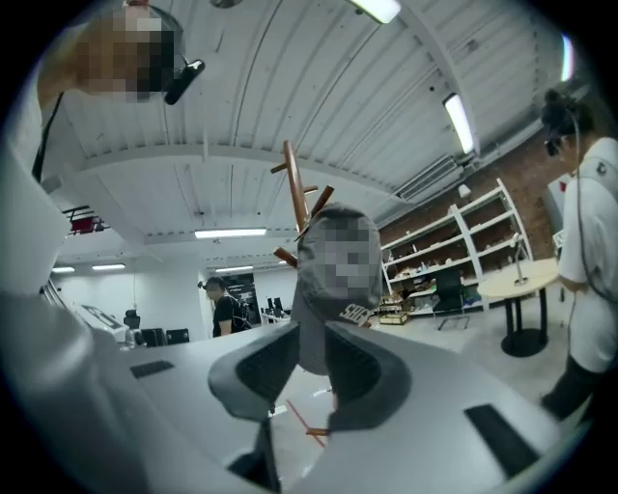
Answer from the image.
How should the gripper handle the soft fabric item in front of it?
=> Pinch it gently, without pulling hard
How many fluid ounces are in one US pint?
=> 16 fluid ounces
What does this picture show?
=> A wide-angle view past a gripper's dark jaws shows a grey fabric item by a wooden stand with pegs, in a large room with people, shelves and a round table.
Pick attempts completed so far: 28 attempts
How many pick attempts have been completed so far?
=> 28 pick attempts have been completed so far.
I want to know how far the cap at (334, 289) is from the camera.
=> 0.17 m
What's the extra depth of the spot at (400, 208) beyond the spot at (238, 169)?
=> 1.80 m
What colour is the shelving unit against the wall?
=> White
